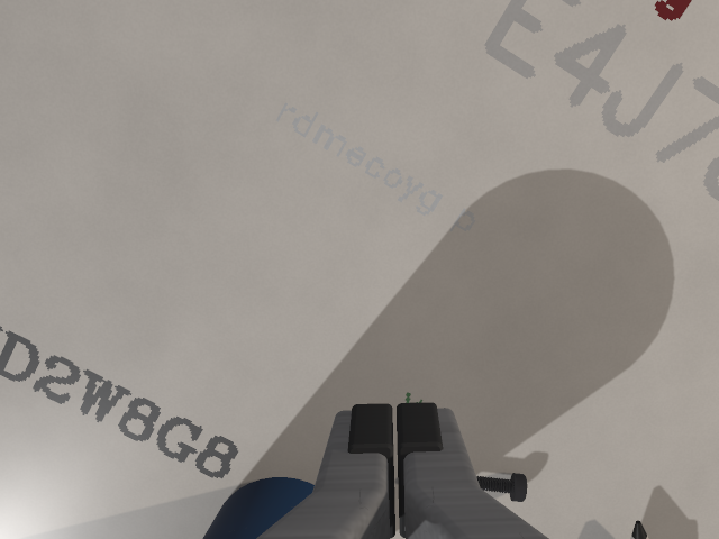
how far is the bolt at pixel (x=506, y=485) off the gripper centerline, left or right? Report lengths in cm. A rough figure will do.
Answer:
Roughly 4cm to the right.
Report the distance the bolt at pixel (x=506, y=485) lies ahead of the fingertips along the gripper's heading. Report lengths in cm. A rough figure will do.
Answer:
Approx. 9cm.
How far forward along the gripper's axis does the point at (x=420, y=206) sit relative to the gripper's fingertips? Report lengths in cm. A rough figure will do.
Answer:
Close to 9cm.
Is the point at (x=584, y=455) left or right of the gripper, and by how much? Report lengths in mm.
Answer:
It comes to 68mm to the right.
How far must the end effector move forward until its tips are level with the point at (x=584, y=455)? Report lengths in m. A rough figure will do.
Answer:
Roughly 0.09m ahead of the tips.
